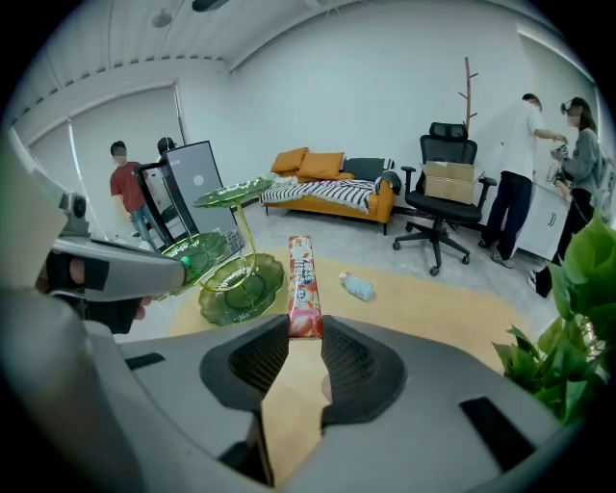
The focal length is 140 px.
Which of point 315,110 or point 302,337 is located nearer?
point 302,337

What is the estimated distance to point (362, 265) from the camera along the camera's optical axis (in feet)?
3.417

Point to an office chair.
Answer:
(444, 202)

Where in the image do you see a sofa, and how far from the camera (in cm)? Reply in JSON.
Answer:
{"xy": [332, 206], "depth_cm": 140.6}

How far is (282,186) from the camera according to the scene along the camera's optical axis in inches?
75.43

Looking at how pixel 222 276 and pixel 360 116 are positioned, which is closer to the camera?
pixel 222 276

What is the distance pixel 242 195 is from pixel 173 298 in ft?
4.737

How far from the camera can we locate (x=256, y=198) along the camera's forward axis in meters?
2.969

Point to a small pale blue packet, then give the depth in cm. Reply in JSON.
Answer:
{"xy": [358, 286], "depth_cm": 32.0}

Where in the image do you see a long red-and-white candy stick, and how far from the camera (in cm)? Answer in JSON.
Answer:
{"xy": [304, 278], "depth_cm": 12.7}

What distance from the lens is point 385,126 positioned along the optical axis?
120.5 centimetres

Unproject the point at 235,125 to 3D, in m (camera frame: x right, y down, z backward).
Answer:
(-1.310, -2.222, -2.114)

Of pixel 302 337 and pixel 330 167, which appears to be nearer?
pixel 302 337

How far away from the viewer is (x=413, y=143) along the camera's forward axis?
1.140 m

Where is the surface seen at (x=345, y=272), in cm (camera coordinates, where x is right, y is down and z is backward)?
(9.7, 6.9, -35.3)

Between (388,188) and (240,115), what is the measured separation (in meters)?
2.925

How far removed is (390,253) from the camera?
1088 millimetres

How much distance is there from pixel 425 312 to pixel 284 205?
69.21 inches

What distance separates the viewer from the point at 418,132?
3.432ft

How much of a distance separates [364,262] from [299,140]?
1889 millimetres

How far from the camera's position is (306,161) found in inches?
68.91
